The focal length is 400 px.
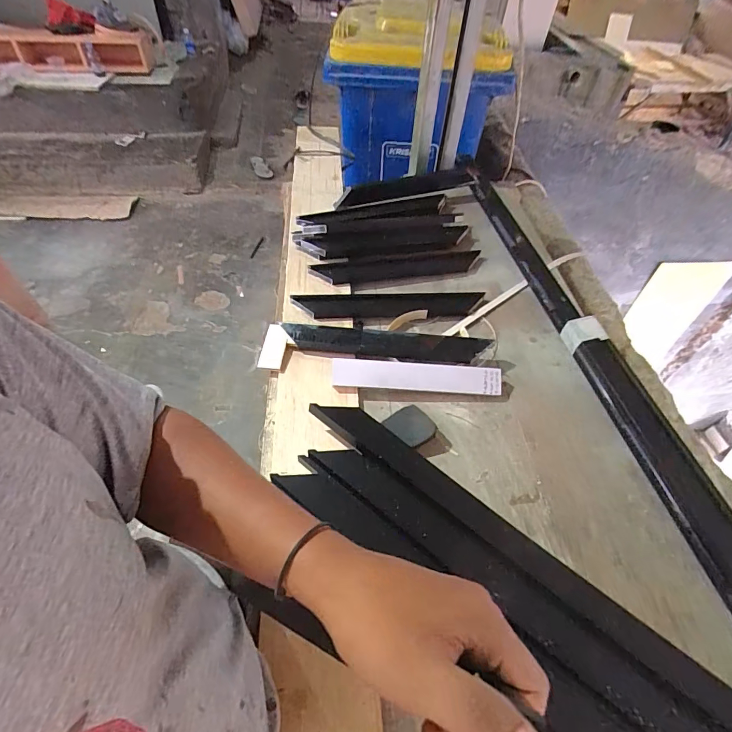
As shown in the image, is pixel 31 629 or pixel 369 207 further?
pixel 369 207

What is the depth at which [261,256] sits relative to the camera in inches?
85.51

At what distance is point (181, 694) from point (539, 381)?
64.1 centimetres

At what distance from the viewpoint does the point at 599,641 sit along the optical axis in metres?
0.430

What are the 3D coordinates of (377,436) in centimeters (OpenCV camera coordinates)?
(1.6, 10.2, 58.2)

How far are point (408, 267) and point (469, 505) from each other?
20.99 inches

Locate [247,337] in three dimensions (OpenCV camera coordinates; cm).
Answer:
(-53.6, -12.8, 182.7)

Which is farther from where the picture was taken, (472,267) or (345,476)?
(472,267)

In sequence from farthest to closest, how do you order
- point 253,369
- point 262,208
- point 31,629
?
point 262,208, point 253,369, point 31,629

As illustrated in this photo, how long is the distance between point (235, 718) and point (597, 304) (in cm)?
127.7

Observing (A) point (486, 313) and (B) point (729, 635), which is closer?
(B) point (729, 635)

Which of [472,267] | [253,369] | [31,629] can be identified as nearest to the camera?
[31,629]

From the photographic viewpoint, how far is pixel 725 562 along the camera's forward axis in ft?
1.612

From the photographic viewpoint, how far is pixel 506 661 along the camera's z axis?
0.193 meters

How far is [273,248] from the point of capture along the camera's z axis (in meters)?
2.163

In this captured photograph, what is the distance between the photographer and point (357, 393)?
2.159 feet

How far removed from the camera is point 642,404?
0.630m

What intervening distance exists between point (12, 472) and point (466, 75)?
129.0 cm

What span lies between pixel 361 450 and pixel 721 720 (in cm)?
45.0

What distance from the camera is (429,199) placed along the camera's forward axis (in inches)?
40.54

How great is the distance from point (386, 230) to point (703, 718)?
87.3 cm

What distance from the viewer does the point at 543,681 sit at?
0.654 feet

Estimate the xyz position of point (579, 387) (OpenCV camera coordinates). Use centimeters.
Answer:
(36.4, 3.7, 68.7)
